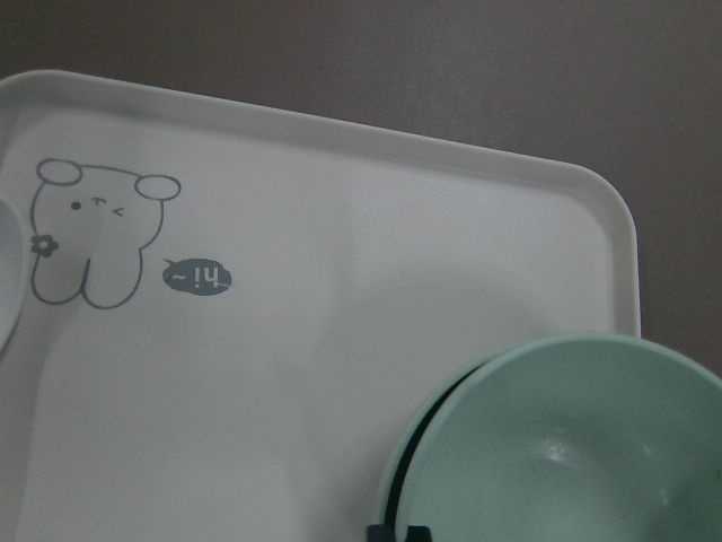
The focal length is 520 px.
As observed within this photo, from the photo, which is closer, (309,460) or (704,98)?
(309,460)

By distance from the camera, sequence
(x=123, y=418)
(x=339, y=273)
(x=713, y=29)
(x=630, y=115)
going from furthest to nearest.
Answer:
(x=713, y=29) → (x=630, y=115) → (x=339, y=273) → (x=123, y=418)

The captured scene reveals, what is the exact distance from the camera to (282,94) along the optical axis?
0.844 ft

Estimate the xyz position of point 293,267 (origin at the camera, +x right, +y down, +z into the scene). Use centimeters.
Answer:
(-3.0, -0.3, 23.5)

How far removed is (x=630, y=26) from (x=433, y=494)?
0.951ft

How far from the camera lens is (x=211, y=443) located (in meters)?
0.211

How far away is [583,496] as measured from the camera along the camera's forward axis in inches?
8.18

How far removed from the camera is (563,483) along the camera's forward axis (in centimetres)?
20.9

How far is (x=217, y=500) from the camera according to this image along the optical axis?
0.206m

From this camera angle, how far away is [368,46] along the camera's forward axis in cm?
27.3

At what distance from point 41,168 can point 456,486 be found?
0.215 m

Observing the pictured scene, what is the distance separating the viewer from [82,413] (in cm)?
20.5

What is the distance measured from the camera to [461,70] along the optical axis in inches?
11.05

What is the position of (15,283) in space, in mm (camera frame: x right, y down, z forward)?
(-134, 4, 202)

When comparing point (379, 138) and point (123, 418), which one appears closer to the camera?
point (123, 418)

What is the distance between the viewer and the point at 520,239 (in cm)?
25.9

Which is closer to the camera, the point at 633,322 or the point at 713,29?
the point at 633,322

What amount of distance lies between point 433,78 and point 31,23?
0.195 m

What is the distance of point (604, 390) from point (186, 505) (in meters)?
0.165

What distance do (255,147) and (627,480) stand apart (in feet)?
0.696

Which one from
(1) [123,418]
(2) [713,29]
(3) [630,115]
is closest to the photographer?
(1) [123,418]

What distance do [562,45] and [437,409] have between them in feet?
0.753

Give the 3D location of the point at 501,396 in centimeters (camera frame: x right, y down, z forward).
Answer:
(5.1, 4.5, 19.3)
